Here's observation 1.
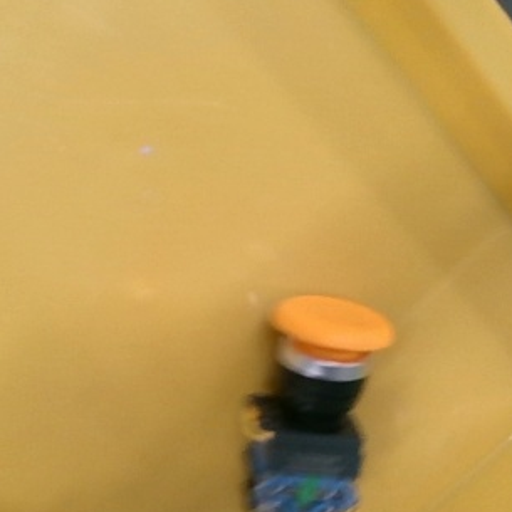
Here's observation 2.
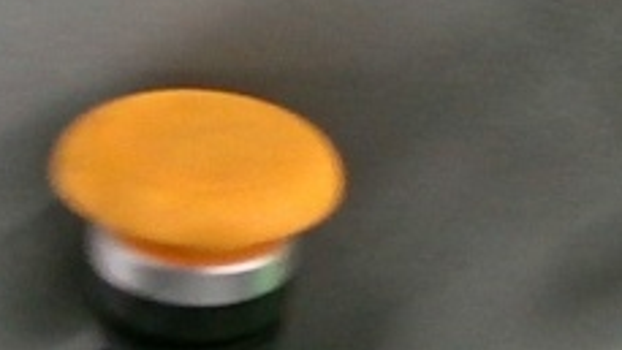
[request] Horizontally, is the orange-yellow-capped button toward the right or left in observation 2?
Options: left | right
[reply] left
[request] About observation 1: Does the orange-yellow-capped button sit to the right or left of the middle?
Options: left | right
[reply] right
